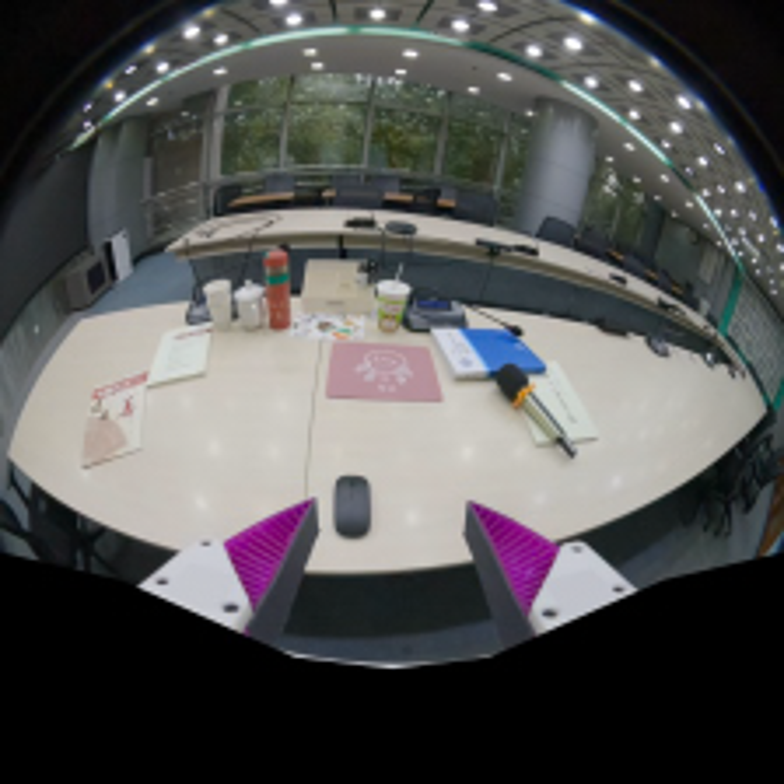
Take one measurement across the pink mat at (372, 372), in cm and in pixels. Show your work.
Actual span ~ 25.5 cm
Edge pixels: (330, 372), (435, 372)
Span in the image = 435 - 330 = 105 px
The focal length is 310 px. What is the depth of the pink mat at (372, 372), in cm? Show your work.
Depth = focal length * actual span / span in the image = 310 * 25.5 / 105 = 75.3 cm
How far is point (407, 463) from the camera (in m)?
0.551
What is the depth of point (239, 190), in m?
3.504
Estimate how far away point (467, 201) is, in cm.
337.1
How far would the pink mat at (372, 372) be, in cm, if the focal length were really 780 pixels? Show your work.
Depth = focal length * actual span / span in the image = 780 * 25.5 / 105 = 189.4 cm
